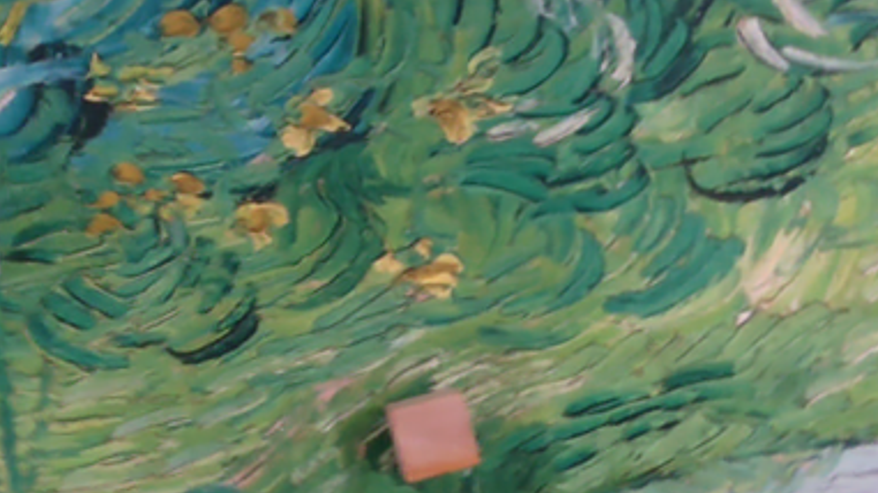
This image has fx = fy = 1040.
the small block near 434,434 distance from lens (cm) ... 41.7
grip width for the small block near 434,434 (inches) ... 1.2
